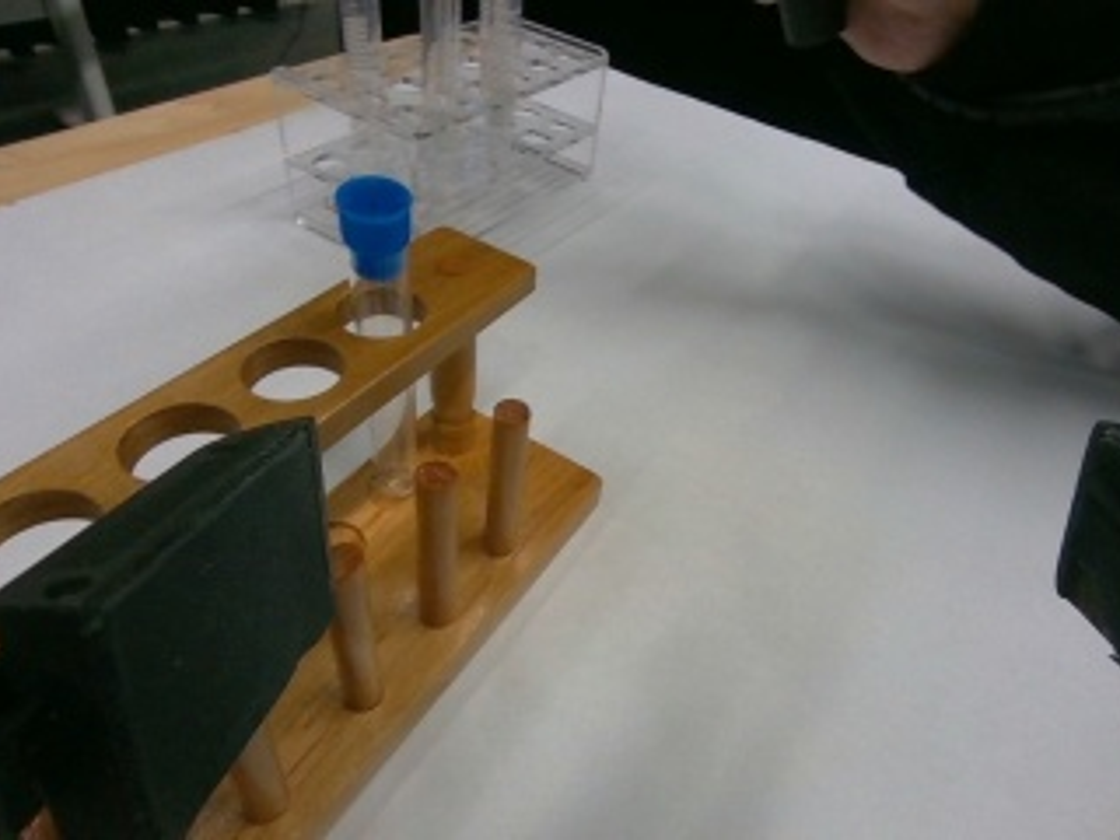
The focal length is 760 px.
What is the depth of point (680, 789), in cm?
20.3
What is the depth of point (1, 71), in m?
1.763
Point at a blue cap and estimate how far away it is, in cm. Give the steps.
Position in the image: (372, 197)
Edge pixels: (372, 176), (372, 278)
Span in the image = 278 − 176 = 102 px
Real span ≈ 2.2 cm
Distance = focal length × real span ÷ span in the image = 760 × 2.2 ÷ 102 = 16.4 cm
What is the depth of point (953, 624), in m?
0.255
